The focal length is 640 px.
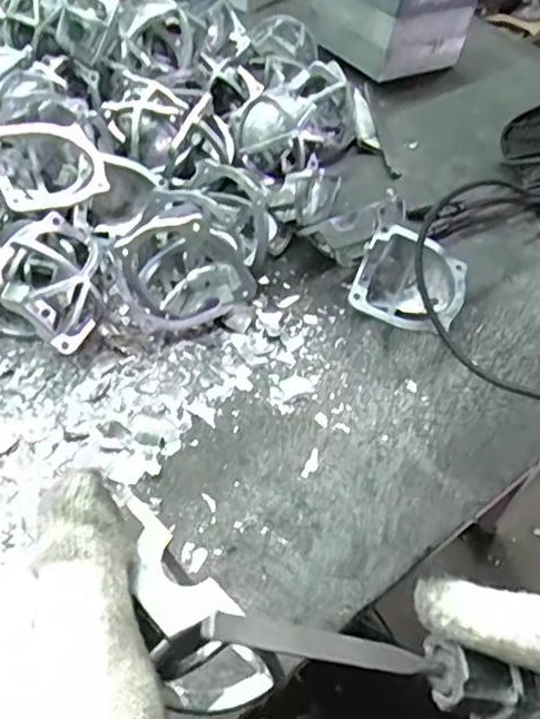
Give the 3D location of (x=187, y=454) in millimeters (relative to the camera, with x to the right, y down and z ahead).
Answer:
(-53, 62, 415)

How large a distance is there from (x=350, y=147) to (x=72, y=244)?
1.105 ft

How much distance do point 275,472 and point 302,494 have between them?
0.074ft

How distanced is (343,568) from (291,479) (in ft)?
0.211

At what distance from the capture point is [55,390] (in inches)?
17.37

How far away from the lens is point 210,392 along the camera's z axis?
0.449 meters

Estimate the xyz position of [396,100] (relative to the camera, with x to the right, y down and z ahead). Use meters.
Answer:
(0.146, -0.297, 0.737)

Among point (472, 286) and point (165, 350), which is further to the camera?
point (472, 286)

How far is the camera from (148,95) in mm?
554

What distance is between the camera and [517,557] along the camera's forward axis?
1214 mm

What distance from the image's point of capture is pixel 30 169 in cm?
49.9

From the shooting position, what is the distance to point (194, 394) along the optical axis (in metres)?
0.447

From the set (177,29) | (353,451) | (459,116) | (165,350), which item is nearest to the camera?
(353,451)

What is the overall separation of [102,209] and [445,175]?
0.343 meters

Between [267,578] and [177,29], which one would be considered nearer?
[267,578]

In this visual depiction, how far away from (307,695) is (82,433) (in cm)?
27.1

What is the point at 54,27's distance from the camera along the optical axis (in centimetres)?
59.7

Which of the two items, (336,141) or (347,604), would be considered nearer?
(347,604)

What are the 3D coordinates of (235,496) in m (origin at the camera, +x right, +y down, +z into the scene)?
(-0.021, 0.085, 0.399)

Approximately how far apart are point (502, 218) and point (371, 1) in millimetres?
288

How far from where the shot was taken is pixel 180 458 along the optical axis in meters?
0.414

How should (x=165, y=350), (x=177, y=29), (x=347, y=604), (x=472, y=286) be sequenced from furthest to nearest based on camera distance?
(x=177, y=29), (x=472, y=286), (x=165, y=350), (x=347, y=604)

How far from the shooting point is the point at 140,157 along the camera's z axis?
1.778ft
